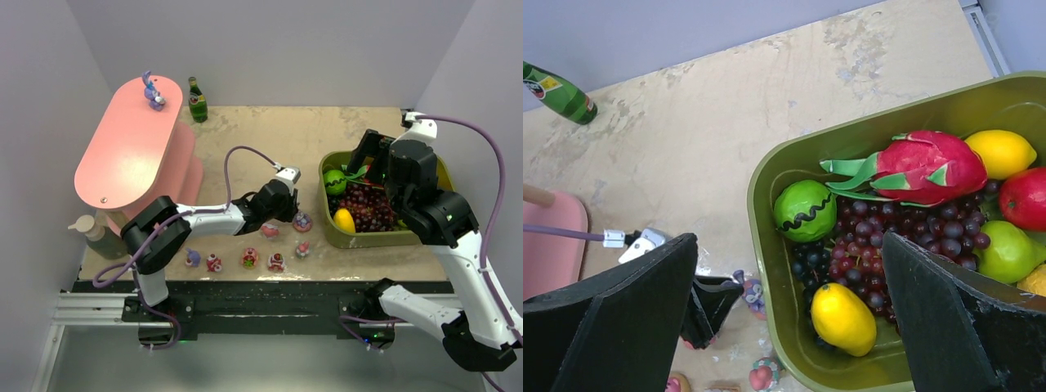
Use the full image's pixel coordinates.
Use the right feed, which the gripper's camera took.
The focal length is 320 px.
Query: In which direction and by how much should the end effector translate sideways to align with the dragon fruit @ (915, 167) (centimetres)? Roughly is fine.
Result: 14cm right
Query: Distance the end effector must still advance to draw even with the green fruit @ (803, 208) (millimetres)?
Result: about 159mm
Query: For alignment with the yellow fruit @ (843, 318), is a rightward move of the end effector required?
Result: yep
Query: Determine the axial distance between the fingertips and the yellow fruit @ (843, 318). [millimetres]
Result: about 45mm
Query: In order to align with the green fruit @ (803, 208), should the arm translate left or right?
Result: right
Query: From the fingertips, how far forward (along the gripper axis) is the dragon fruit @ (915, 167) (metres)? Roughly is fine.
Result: about 0.18m
